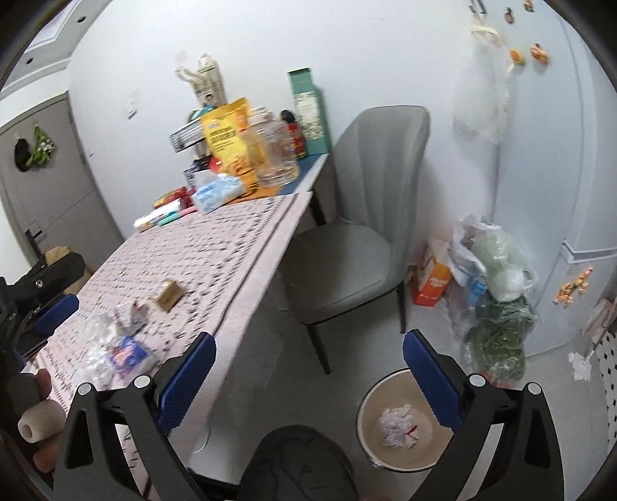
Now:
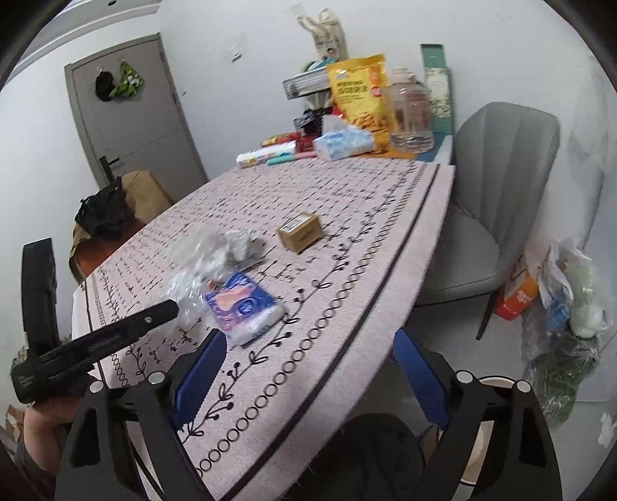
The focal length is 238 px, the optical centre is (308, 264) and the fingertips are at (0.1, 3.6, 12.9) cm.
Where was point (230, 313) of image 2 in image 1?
[123, 367]
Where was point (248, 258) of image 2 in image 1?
[134, 324]
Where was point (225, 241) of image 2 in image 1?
[115, 315]
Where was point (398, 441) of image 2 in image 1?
[303, 447]
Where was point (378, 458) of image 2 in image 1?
[285, 464]
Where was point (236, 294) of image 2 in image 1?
[126, 353]
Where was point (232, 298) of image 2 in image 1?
[124, 356]
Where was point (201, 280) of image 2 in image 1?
[106, 349]
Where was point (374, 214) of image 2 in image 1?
[224, 265]
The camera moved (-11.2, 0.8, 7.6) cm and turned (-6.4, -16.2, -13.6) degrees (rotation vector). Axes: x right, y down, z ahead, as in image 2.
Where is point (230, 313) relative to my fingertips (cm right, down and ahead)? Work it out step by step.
Match in image 1: (123, 367)
Lens distortion: too large to triangulate
Depth by eye ≈ 19.9 cm
Right of the camera ≈ -6.9 cm
Down from the camera ≈ 4.3 cm
Offset = (right, down, depth) - fingertips = (-6.9, 4.3, 19.9) - (0.1, 3.6, 12.9) = (-7.0, 0.7, 7.0) cm
Would the fingertips close on that exact spot? no
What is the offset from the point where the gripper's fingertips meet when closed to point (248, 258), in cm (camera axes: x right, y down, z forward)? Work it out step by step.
Match in image 1: (134, 324)
Lens distortion: too large to triangulate
Depth by eye ≈ 27.1 cm
Right of the camera = (x - centre x) · depth / focal length = (248 - 308) · 27.1 / 238 = -6.8 cm
Down from the camera = (y - centre y) · depth / focal length = (258 - 264) · 27.1 / 238 = -0.7 cm
Offset = (right, down, depth) - fingertips = (-6.8, -0.7, 27.1) - (0.1, 3.6, 12.9) = (-6.9, -4.3, 14.2) cm
Would the fingertips close on that exact spot? no
